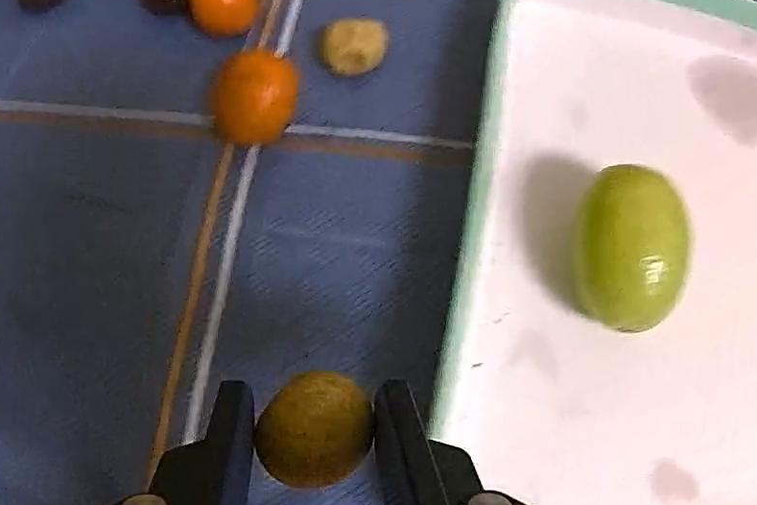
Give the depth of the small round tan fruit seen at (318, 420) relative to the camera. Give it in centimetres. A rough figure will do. about 11 centimetres
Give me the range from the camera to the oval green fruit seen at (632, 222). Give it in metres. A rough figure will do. about 0.15 metres
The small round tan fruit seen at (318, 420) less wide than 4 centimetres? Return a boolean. true
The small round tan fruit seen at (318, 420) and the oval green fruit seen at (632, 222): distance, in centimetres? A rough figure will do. about 10 centimetres
